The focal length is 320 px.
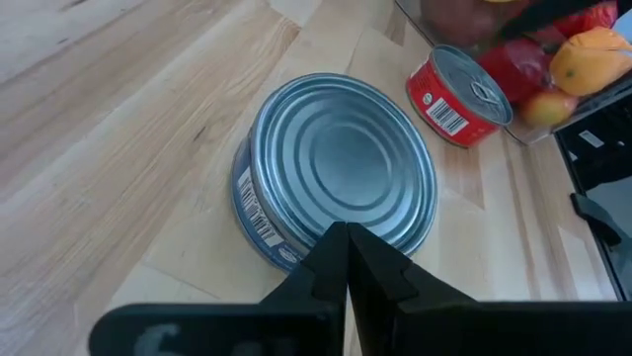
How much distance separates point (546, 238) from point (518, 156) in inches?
2.37

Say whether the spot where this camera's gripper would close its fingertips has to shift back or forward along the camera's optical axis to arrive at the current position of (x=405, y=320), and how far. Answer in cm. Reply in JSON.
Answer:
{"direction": "back", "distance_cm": 5.6}

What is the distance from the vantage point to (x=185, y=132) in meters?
0.115

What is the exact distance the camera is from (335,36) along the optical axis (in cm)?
19.0

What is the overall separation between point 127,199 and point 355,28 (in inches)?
6.65

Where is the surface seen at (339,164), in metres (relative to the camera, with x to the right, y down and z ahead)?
(0.008, -0.007, 0.126)

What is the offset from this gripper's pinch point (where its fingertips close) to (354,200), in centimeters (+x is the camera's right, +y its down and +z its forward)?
(0.4, -1.2, 1.2)

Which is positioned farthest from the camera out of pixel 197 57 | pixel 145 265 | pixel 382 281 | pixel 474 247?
pixel 474 247

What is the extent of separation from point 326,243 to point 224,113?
7.0cm

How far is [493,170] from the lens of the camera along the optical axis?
0.649 ft

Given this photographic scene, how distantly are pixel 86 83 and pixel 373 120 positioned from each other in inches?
4.33

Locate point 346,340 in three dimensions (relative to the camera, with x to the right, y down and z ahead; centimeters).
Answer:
(0.9, 5.4, 10.8)

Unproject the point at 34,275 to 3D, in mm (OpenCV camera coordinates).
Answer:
(-72, 24, 80)

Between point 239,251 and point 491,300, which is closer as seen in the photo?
point 239,251

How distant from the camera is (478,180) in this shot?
0.186 metres

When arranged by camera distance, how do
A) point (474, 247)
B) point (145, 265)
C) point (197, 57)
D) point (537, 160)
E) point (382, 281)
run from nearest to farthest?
point (382, 281) → point (145, 265) → point (197, 57) → point (474, 247) → point (537, 160)

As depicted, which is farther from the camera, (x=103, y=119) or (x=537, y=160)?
(x=537, y=160)

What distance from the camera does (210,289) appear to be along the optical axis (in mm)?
98

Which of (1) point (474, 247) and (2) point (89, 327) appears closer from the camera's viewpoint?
(2) point (89, 327)

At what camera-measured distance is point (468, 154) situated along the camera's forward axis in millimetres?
195

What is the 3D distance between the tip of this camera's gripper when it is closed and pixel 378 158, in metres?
0.042

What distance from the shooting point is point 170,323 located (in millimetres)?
35

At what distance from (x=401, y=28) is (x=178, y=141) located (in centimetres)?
19.1

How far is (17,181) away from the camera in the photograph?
8.7 cm

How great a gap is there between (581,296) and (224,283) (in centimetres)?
19.6

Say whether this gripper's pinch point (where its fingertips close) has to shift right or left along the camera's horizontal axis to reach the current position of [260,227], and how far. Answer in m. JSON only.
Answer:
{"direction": "left", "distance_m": 0.030}

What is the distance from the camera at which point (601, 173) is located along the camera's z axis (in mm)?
271
